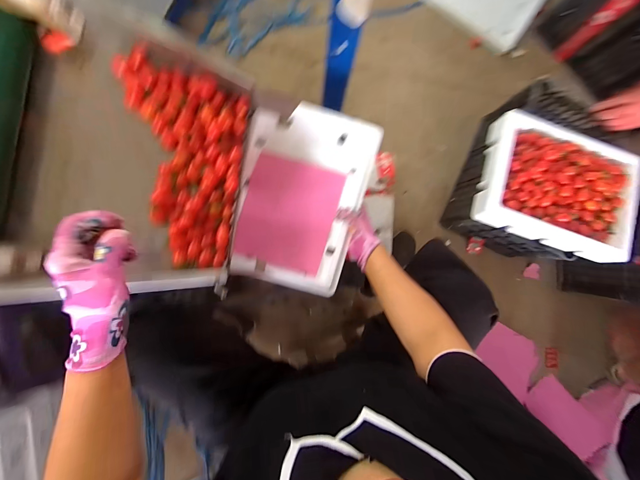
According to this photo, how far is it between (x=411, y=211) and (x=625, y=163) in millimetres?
490

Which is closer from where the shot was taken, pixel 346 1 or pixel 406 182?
pixel 346 1

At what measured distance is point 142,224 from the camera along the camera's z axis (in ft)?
1.747

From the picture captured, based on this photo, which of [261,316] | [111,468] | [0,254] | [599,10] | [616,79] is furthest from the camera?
[616,79]

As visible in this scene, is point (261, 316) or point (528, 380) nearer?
point (261, 316)

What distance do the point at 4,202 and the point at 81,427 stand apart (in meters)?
0.329

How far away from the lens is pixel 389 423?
0.276 meters

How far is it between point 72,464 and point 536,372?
107.4 centimetres

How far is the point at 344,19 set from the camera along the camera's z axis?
0.452 metres

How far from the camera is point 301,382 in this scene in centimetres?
54.2

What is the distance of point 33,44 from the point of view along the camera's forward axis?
1.257ft

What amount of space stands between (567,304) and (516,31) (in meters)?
0.866

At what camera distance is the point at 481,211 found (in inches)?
24.28

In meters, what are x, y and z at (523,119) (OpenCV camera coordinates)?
(0.463, -0.275, 0.635)

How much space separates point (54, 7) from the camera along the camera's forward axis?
363 mm

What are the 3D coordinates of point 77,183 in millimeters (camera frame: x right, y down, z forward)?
(-377, -87, 435)

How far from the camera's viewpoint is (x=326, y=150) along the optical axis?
605mm

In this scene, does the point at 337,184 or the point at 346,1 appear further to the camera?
the point at 337,184

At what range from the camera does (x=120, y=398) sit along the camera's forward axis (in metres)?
0.312

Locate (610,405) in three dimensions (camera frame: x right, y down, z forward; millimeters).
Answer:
(846, 482, 813)

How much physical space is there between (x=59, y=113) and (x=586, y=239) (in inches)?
40.15

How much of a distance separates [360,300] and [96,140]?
1.773 ft

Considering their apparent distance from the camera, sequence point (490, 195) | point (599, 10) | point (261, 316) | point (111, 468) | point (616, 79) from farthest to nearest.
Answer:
point (616, 79), point (599, 10), point (490, 195), point (261, 316), point (111, 468)
